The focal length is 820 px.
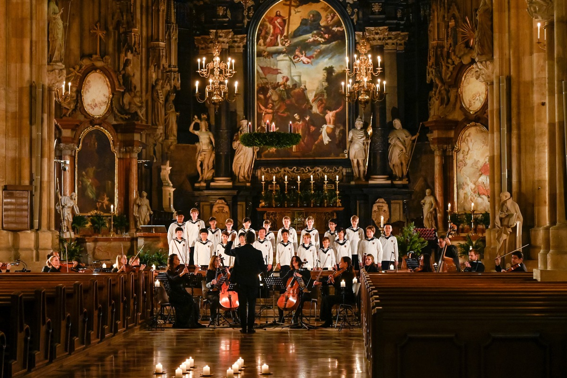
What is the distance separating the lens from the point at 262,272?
43.4 ft

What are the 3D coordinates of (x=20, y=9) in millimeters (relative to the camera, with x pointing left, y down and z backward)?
(5440, -3703, -17031)

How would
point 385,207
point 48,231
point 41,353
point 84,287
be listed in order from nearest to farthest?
point 41,353 < point 84,287 < point 48,231 < point 385,207

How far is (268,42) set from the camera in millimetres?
29516

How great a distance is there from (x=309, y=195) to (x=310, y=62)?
16.8 feet

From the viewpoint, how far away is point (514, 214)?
52.1 feet

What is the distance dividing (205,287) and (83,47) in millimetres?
11039

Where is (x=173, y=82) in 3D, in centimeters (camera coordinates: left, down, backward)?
(375, -361, -2803)

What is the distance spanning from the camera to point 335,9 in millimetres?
29188

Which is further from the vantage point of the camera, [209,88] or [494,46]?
[209,88]

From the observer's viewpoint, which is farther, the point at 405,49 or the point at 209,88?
the point at 405,49

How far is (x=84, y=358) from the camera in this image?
10.2m

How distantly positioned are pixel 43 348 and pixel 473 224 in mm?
16282

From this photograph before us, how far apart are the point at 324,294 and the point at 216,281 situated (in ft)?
6.90

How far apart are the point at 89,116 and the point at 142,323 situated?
35.8ft

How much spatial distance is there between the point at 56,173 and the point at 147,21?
21.4 feet

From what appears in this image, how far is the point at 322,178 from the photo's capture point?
93.5 ft

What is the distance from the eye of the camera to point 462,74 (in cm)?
2359

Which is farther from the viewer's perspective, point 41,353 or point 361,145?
point 361,145

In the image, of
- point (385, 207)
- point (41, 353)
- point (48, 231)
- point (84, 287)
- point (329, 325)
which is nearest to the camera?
point (41, 353)

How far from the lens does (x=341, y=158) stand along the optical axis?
28.7 metres

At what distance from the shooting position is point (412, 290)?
28.3ft

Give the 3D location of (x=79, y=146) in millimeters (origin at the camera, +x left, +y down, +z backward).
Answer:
(5794, -1215, -23438)
